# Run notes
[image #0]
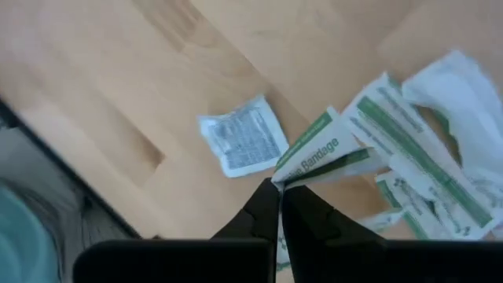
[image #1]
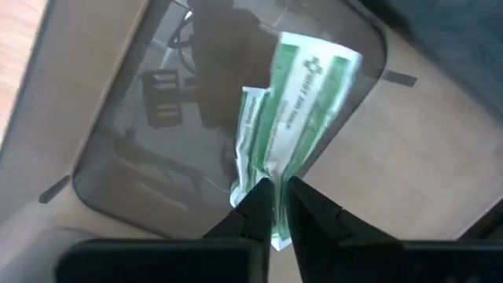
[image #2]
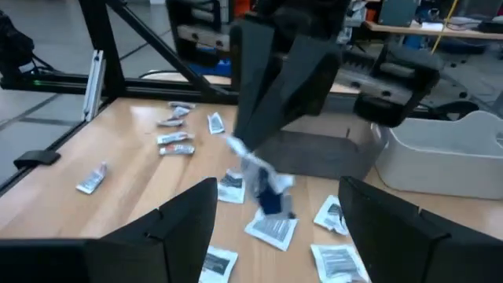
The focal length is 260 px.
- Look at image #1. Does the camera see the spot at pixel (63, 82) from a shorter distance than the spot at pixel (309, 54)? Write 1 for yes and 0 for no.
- 0
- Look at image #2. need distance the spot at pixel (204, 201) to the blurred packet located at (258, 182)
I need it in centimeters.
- Estimated: 4.1 cm.
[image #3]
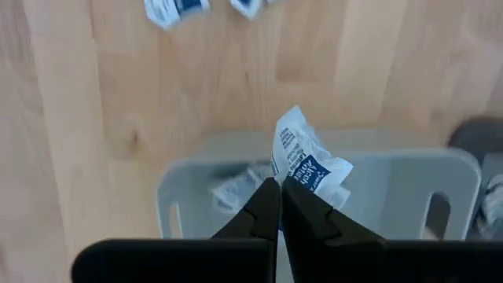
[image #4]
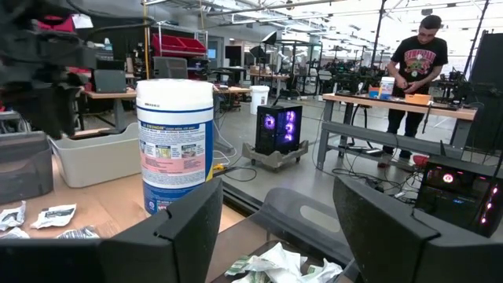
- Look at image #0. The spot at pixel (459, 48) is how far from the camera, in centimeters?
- Its depth is about 10.5 cm.
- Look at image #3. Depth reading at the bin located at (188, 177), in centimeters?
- It's roughly 22.8 cm from the lens.
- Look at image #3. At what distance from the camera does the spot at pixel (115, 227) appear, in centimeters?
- Its depth is about 24.2 cm.
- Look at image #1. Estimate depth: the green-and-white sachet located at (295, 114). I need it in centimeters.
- The camera is 9.7 cm from the green-and-white sachet located at (295, 114).
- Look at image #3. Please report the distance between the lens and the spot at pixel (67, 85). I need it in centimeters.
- That's 19.9 cm.
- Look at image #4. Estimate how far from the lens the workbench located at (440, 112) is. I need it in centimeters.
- The depth is 167.0 cm.
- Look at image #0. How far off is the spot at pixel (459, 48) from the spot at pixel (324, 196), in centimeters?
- They're about 9.6 cm apart.
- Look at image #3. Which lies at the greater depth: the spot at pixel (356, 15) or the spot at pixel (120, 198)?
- The spot at pixel (120, 198), it's more distant.
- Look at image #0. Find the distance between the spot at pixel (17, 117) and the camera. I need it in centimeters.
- Depth: 22.6 cm.
